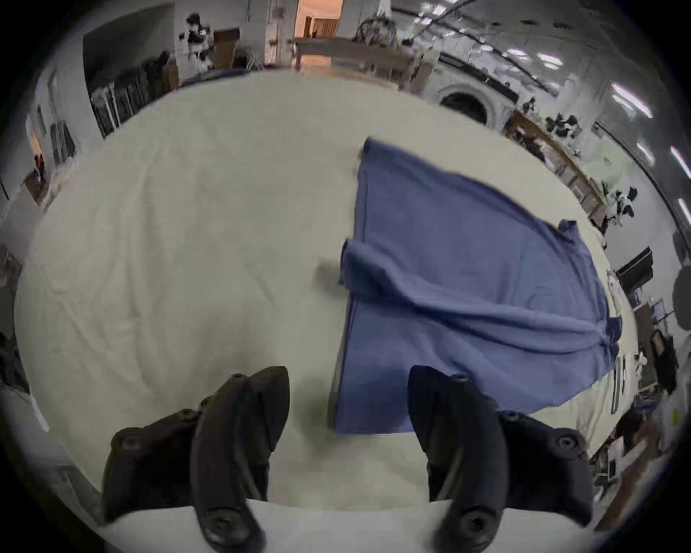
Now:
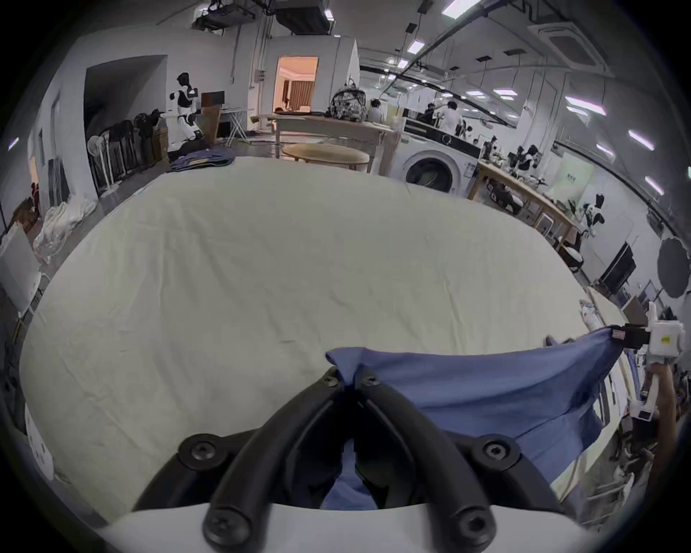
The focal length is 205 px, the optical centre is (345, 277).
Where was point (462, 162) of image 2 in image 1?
[499, 102]
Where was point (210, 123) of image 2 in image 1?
[224, 57]
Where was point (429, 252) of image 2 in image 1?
[465, 156]
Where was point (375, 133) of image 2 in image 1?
[406, 61]
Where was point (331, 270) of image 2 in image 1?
[352, 143]
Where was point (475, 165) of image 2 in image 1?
[512, 110]
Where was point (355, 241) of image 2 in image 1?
[382, 127]
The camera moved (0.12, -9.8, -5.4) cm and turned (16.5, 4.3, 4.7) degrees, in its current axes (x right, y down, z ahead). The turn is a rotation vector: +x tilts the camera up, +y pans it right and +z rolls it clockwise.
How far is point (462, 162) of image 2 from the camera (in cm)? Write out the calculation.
In image 1: (499, 102)
Lens distortion: too large to triangulate
Depth by eye ≈ 111.9 cm
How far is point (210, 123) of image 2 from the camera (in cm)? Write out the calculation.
In image 1: (224, 57)
Lens distortion: too large to triangulate
Depth by eye ≈ 285.9 cm
